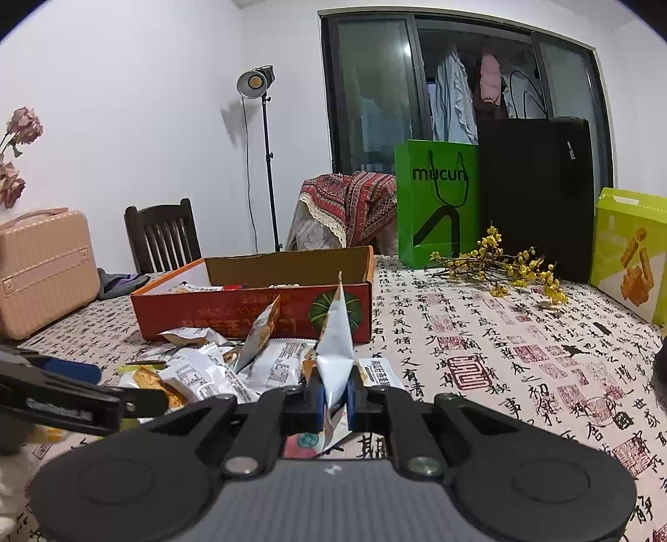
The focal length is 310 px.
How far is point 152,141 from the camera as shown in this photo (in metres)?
0.998

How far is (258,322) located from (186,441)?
23.9cm

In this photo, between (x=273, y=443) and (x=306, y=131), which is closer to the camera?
(x=273, y=443)

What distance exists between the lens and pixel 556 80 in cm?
147.7

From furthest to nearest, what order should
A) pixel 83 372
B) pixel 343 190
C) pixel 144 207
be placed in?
pixel 343 190, pixel 144 207, pixel 83 372

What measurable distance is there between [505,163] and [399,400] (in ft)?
2.026

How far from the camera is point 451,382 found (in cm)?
26.1

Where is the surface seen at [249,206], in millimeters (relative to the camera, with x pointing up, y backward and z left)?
(648, -2009, 588)

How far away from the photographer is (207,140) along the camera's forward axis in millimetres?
1431

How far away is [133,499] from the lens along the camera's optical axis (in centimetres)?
3.8

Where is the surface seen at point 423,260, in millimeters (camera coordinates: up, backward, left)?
(85, -629, -186)

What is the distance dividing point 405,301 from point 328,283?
0.515 feet

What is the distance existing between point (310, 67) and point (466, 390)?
7.176ft

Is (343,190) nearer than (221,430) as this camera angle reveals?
No

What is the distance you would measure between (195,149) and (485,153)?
137.0cm

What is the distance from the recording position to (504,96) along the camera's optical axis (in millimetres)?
2111

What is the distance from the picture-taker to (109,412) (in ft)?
0.407

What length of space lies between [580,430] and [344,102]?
86.75 inches

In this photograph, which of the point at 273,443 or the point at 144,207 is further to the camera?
the point at 144,207

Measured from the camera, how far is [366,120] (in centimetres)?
188.2

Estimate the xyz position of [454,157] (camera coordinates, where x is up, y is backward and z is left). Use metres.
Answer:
(0.298, -0.560, -0.248)

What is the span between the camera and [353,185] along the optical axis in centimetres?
120.2

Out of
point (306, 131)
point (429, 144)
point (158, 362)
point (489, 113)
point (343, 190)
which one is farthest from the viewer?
point (489, 113)
